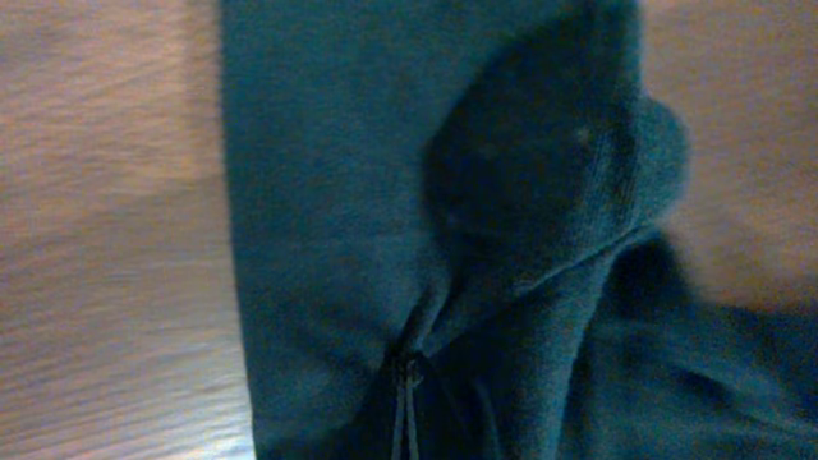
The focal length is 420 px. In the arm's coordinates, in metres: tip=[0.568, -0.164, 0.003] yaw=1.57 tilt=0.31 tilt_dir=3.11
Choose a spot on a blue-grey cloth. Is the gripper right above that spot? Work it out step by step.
Blue-grey cloth: pixel (476, 318)
Where the gripper would land: (406, 356)
Error right in the picture ≈ 0.018 m
Error up in the picture ≈ 0.009 m
Picture right, in the arm's axes = (cos(yaw), sin(yaw)) = (cos(1.57), sin(1.57)) = (0.001, 1.000)
Picture up, in the arm's axes = (-sin(yaw), cos(yaw)) = (-1.000, 0.001)
Move = error right × picture right + error up × picture up = 0.018 × (0.001, 1.000) + 0.009 × (-1.000, 0.001) = (-0.009, 0.018) m
Target = tip + move = (0.568, -0.164) + (-0.009, 0.018) = (0.559, -0.146) m
Distance to move = √((-0.009)² + 0.018²) = 0.02012 m
Lined up (within 0.02 m)? 0.02012 ≥ 0.02, so no
